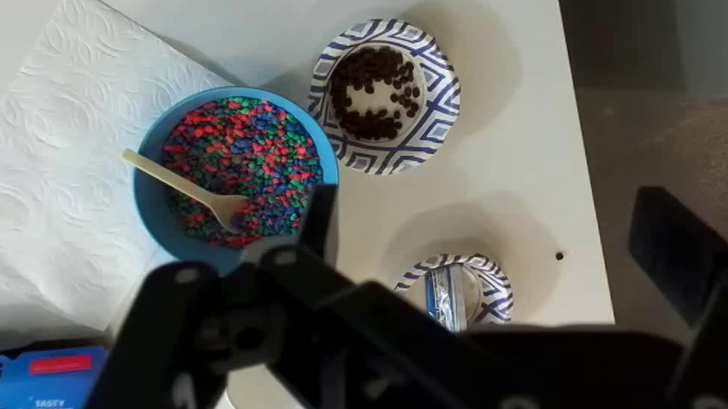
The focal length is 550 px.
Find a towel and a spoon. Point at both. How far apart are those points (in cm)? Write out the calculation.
Towel: pixel (50, 163), depth ≈ 49.9 cm
Spoon: pixel (177, 181), depth ≈ 47.0 cm
Gap in the image plane ≈ 12.8 cm
Depth gap = 49.9 − 47.0 = 2.9 cm
Total distance = √(gap in the image plane² + depth gap²) = √(12.8² + 2.9²) = 13.1 cm
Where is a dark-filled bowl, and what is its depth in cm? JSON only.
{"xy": [438, 122], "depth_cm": 54.6}
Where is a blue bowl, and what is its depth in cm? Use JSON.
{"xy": [160, 221], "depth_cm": 48.4}
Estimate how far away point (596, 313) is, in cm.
69.2
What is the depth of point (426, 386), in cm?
7.4
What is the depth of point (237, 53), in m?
0.515
